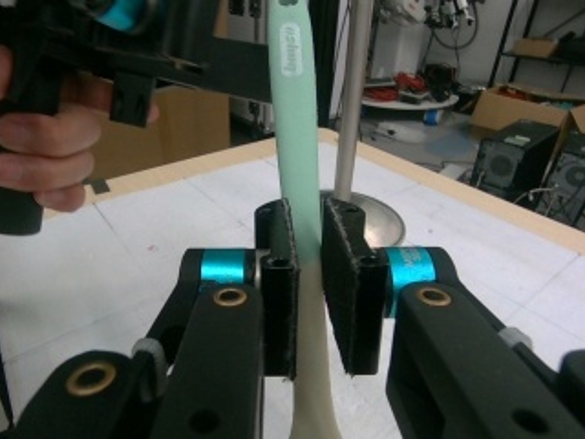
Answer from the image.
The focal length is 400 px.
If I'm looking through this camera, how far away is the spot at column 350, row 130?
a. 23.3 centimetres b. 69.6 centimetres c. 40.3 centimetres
c
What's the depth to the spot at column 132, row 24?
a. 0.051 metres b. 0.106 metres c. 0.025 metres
b
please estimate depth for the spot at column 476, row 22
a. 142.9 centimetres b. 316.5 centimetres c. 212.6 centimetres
b
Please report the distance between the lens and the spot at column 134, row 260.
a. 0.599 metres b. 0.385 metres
b
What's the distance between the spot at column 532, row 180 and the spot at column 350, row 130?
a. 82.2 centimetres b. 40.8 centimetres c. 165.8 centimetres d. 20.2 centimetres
c
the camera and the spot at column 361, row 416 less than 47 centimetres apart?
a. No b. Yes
b
